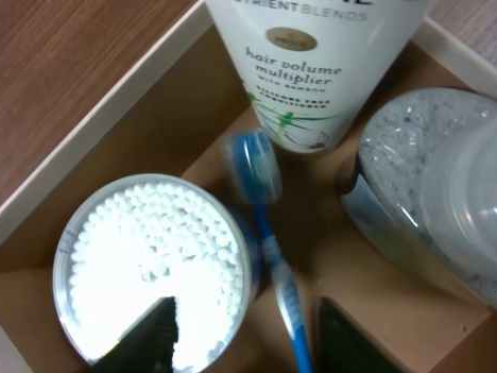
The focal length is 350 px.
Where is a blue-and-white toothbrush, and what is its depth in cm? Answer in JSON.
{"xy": [252, 158], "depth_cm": 12.7}
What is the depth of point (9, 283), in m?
0.15
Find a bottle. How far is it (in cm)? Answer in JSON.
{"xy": [313, 48], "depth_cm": 8.5}
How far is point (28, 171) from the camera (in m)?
0.25
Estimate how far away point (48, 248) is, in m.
0.17
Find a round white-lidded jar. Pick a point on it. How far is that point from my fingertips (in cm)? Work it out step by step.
Where the fingertips would meet: at (245, 314), depth ≈ 9.5 cm
Round white-lidded jar: at (155, 242), depth ≈ 13.5 cm
Ahead = object depth - fingertip depth = 13.5 - 9.5 = 4.0 cm
Right of the fingertips ≈ -3.6 cm
Down from the fingertips ≈ -1.4 cm
Straight-line distance = √(ahead² + right² + down²) = √(4.0² + (-3.6)² + (-1.4)²) = 5.6 cm
